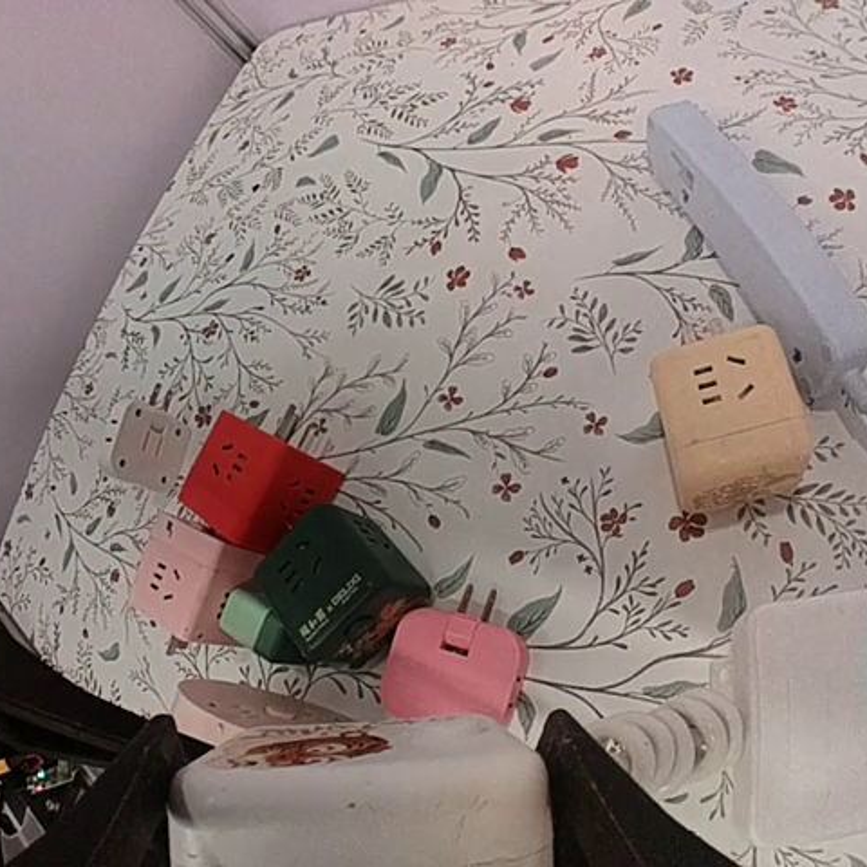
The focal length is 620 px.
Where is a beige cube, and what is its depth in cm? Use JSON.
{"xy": [736, 416], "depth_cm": 20.0}
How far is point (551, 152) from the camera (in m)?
0.358
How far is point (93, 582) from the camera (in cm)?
45.4
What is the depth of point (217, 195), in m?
0.546
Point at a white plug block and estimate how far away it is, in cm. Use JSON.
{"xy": [145, 452], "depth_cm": 41.0}
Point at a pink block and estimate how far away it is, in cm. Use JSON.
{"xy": [190, 573], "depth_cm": 31.7}
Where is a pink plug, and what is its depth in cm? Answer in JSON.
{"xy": [454, 663], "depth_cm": 26.9}
